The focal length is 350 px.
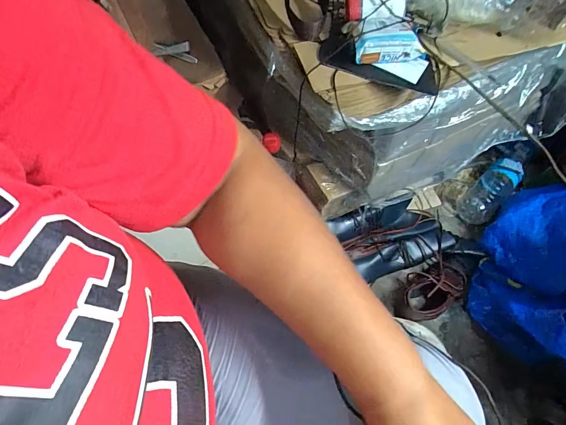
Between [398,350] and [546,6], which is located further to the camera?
[546,6]

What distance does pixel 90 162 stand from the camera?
0.16 meters

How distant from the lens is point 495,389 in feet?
2.34

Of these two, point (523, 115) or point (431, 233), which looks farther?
point (431, 233)

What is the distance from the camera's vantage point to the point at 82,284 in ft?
0.47

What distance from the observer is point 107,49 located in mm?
165

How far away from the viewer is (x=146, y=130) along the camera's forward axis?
18.1 centimetres

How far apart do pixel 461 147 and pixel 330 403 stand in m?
0.54

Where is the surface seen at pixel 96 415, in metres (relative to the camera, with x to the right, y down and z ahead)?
(-0.069, 0.075, 0.132)

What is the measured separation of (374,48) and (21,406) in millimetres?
439

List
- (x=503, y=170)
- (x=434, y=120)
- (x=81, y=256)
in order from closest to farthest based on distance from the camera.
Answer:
1. (x=81, y=256)
2. (x=434, y=120)
3. (x=503, y=170)

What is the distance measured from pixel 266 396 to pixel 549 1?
0.54 m

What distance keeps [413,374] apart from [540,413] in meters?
0.65

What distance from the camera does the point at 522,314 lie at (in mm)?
605

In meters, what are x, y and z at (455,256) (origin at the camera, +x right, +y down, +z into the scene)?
(0.386, 0.099, 0.793)

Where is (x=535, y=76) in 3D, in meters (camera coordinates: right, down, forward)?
(0.372, -0.199, 0.522)

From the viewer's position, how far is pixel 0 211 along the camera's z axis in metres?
0.13

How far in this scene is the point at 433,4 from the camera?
0.46 metres

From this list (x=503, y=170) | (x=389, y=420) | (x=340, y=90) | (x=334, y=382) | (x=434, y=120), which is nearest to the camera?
(x=389, y=420)

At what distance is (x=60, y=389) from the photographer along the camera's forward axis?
4.83 inches

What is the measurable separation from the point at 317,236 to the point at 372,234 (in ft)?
1.82

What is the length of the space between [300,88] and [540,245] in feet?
1.90
